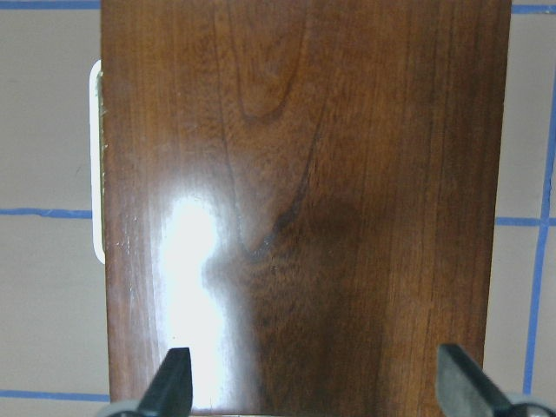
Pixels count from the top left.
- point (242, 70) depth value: 24.8 cm.
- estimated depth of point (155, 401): 11.1 cm.
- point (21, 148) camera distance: 46.9 cm.
